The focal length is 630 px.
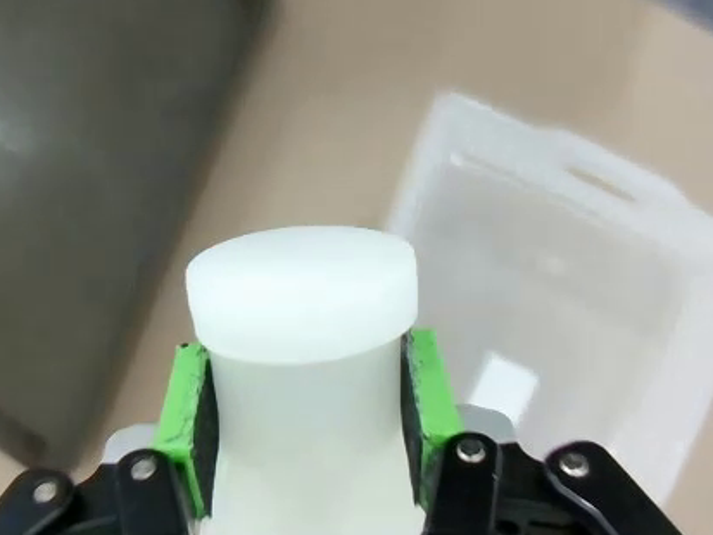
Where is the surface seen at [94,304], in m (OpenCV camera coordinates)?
(-0.185, 0.028, 0.418)

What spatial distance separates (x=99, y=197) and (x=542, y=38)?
13.08 inches

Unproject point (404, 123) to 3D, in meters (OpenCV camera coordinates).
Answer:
(0.033, -0.095, 0.409)

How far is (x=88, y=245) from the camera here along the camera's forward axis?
0.42 m

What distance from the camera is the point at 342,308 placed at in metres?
0.13

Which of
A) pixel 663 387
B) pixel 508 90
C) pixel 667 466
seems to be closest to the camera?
pixel 667 466

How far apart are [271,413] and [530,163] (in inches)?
11.15

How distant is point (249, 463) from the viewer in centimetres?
14.3

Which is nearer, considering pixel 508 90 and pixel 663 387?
pixel 663 387

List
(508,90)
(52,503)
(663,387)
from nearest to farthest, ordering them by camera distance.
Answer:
1. (52,503)
2. (663,387)
3. (508,90)

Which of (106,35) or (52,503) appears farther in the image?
(106,35)

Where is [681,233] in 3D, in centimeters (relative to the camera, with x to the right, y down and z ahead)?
(20.1, -1.9, 35.2)

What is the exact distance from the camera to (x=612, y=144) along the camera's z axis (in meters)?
0.40

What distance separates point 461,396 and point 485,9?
0.864ft

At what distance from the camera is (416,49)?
0.41m

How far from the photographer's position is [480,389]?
404 millimetres

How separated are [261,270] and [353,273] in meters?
0.02

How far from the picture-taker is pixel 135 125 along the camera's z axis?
0.42m

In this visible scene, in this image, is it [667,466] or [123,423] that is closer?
[667,466]

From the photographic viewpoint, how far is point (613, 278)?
1.311 ft

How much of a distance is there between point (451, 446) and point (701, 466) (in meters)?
0.38

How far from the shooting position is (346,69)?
412 mm

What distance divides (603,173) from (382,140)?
0.486 ft
